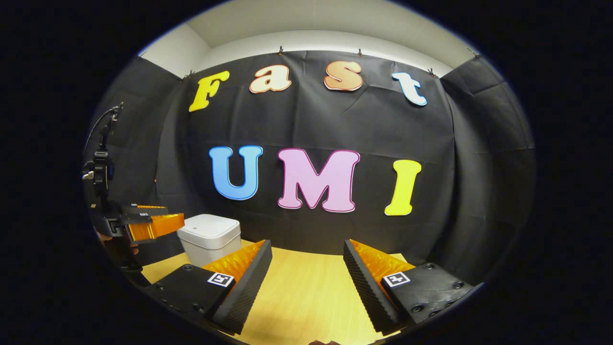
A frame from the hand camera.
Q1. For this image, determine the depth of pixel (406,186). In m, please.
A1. Pixel (406,186) sits about 0.663 meters away.

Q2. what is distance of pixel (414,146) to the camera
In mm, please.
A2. I'd estimate 635 millimeters.

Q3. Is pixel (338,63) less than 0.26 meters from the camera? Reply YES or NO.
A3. NO.

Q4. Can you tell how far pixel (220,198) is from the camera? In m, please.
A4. 0.786 meters from the camera.

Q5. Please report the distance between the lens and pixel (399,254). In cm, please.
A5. Its depth is about 71.0 centimeters.

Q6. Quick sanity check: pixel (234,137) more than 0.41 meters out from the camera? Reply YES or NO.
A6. YES.

